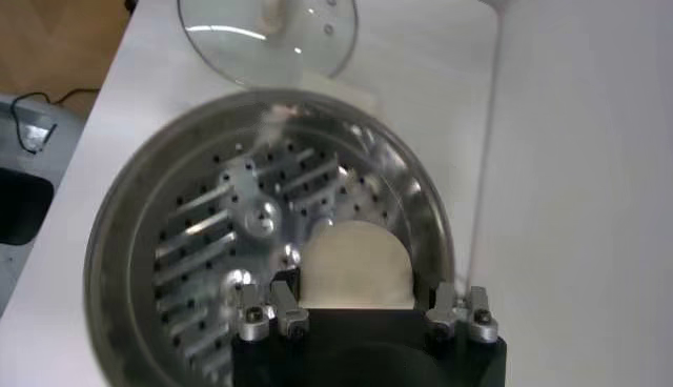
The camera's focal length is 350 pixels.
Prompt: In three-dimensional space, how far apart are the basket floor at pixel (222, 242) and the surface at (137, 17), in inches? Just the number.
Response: 15.8

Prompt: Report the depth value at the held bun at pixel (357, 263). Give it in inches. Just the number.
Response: 8.4

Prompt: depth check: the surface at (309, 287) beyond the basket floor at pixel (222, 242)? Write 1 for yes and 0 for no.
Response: 0

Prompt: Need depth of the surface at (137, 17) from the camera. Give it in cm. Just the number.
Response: 50.6

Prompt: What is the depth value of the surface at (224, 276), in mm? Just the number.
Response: 329

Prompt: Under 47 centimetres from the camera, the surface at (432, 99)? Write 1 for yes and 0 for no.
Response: 0

